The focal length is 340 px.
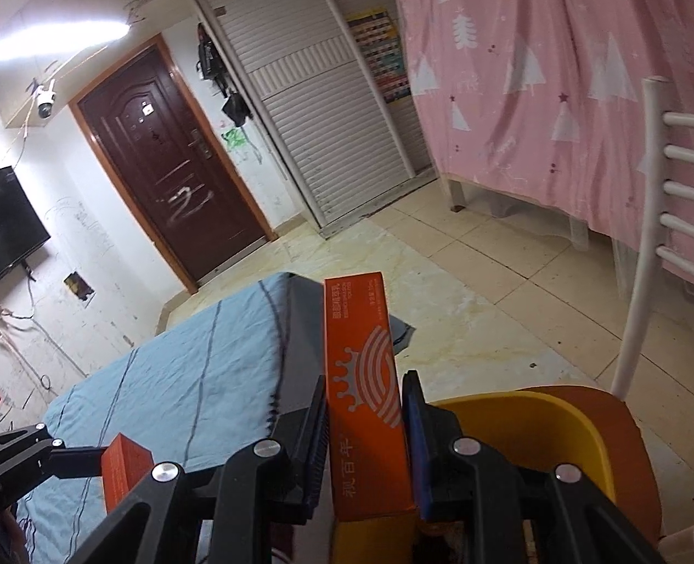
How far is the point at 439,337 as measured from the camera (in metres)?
1.195

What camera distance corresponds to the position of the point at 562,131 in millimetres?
894

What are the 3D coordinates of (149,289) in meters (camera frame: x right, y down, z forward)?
(-1.713, 0.045, 2.560)

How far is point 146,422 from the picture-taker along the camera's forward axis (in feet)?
0.833

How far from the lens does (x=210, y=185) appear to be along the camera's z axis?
8.086ft

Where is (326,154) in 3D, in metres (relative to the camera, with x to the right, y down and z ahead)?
(-0.140, -0.820, 2.057)

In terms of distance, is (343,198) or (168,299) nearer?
(343,198)

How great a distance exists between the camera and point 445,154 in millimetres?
1605

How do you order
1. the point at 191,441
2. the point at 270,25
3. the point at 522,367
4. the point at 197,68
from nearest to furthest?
the point at 191,441 → the point at 522,367 → the point at 270,25 → the point at 197,68

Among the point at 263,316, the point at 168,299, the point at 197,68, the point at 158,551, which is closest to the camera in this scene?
the point at 158,551

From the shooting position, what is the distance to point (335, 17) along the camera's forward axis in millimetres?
1666

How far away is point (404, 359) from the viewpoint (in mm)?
1191

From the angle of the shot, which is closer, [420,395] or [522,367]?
[420,395]

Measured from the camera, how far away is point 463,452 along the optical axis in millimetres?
72

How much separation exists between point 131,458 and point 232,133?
2633 millimetres

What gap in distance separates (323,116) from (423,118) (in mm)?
680

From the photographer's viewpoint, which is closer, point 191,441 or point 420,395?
point 420,395

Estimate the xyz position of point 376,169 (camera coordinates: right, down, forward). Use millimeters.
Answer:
(196, -769, 2213)

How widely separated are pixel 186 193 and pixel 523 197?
7.772 feet

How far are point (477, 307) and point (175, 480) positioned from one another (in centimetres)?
128.4

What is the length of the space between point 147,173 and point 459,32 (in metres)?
2.356

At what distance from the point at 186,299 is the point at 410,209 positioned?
198.2 centimetres

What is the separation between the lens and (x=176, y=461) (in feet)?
0.656
